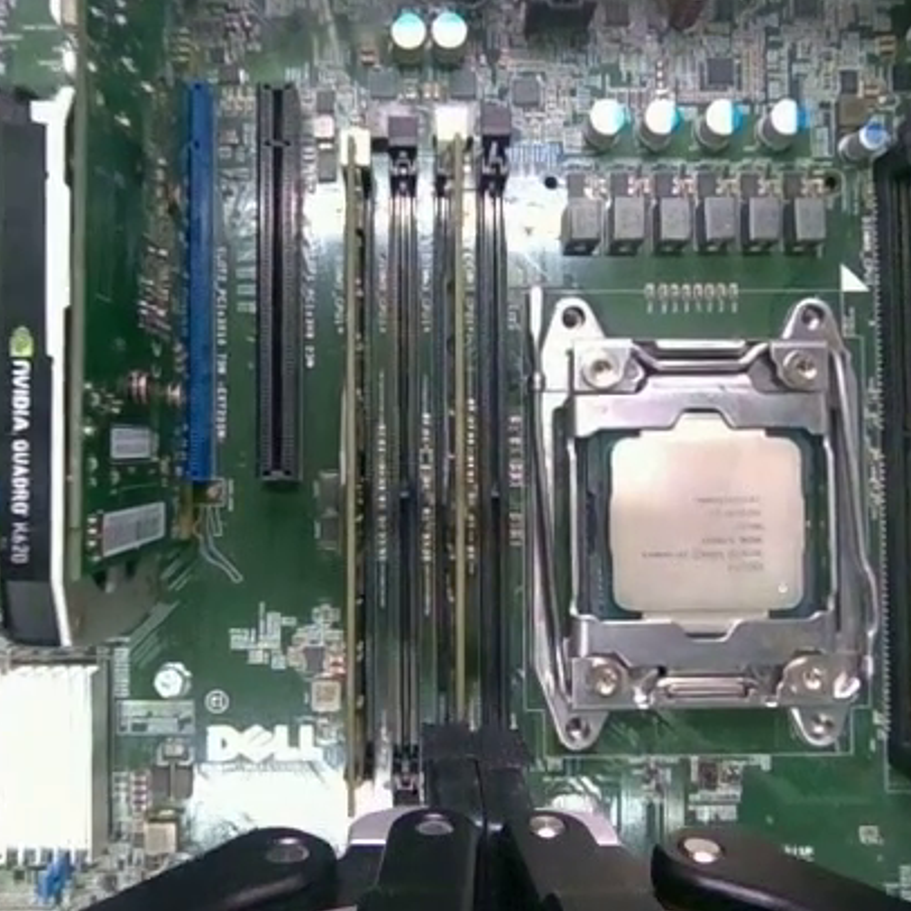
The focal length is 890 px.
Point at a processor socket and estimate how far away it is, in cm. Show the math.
Position in the image: (705, 514)
Edges: (700, 413), (711, 617)
Apparent span = √((711 − 700)² + (617 − 413)²) = 204 px
True span ≈ 4.6 cm
Distance = focal length × true span / apparent span = 890 × 4.6 / 204 = 20.1 cm
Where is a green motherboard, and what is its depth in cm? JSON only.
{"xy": [261, 636], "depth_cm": 20.4}
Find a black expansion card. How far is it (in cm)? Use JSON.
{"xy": [30, 326], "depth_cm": 13.7}
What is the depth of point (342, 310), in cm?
20.7
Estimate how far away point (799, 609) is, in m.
0.200
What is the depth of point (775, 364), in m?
0.202
